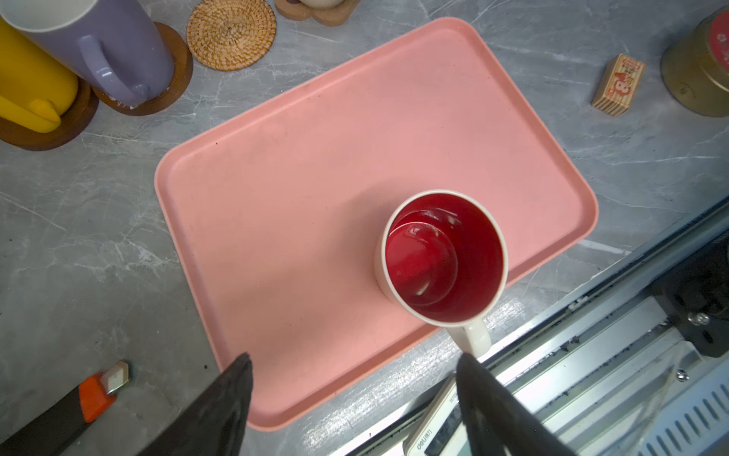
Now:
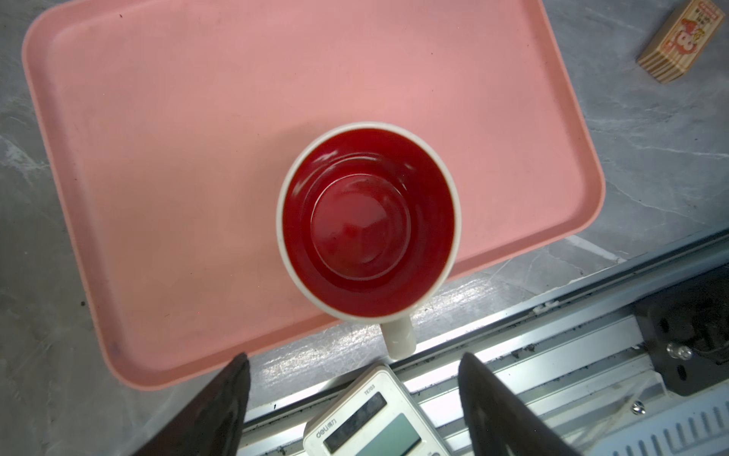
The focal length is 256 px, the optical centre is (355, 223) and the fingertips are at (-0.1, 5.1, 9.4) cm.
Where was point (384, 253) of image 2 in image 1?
[439, 280]
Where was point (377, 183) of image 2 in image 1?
[424, 228]
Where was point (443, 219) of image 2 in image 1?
[490, 244]
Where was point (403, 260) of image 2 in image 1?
[457, 282]
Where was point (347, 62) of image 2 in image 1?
[383, 145]
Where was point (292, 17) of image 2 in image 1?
[337, 122]
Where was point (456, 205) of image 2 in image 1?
[499, 232]
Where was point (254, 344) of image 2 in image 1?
[349, 377]
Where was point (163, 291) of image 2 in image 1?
[270, 344]
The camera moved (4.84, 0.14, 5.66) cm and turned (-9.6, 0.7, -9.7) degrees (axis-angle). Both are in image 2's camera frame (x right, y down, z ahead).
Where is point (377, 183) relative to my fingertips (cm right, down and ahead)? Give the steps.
In image 1: (424, 228)
Lens distortion: small
Corrected for the turn = (424, 228) rotated by (9.6, -0.7, 9.7) degrees = (423, 197)
Disparity in x = 423 - 377 = 46 px
Pixels from centre = 423 - 355 = 68 px
Depth = (focal length * move right - pixels from centre * move ahead) / disparity = (256 * 4.84 - 68 * 5.66) / 46 = (1239.04 - 384.88) / 46 = 854.16 / 46 = 18.6 cm
Right of the camera ≈ 1.6 cm
Down from the camera ≈ -2.7 cm
From the fingertips = (right, down, depth) - fingertips = (1.6, -2.7, 18.6) - (-0.1, 5.1, 9.4) = (1.7, -7.8, 9.2) cm
If I closed now, would that point be between the fingertips? no
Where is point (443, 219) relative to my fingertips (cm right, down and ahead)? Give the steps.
In image 1: (490, 244)
Lens distortion: small
Corrected for the turn = (490, 244) rotated by (9.6, -0.7, 9.7) degrees = (483, 223)
Disparity in x = 483 - 443 = 40 px
Pixels from centre = 483 - 355 = 128 px
Depth = (focal length * move right - pixels from centre * move ahead) / disparity = (256 * 4.84 - 128 * 5.66) / 40 = (1239.04 - 724.48) / 40 = 514.56 / 40 = 12.9 cm
Right of the camera = (x - centre x) * depth / focal length = (443 - 355) * 12.9 / 256 = 4.4 cm
Down from the camera = (y - centre y) * depth / focal length = (219 - 223) * 12.9 / 256 = -0.2 cm
From the fingertips = (right, down, depth) - fingertips = (4.4, -0.2, 12.9) - (-0.1, 5.1, 9.4) = (4.5, -5.3, 3.5) cm
If I closed now, would that point be between the fingertips? no
